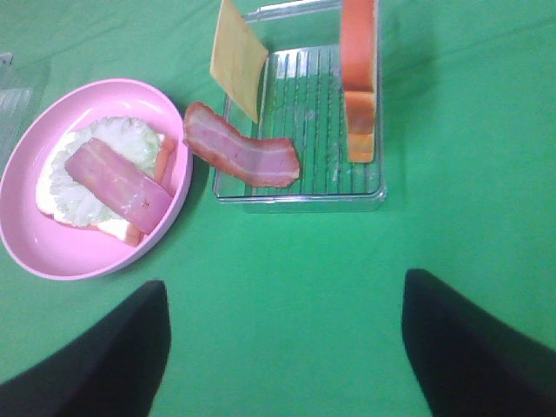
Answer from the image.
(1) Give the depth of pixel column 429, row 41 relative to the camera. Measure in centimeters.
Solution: ~39.6 cm
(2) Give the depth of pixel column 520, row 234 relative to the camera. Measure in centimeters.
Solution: ~31.2 cm
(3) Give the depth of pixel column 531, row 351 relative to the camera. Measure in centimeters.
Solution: ~7.8 cm
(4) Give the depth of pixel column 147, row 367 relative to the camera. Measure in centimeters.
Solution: ~10.2 cm
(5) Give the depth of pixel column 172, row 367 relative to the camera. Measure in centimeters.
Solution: ~35.1 cm
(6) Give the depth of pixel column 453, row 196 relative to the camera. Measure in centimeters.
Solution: ~33.7 cm
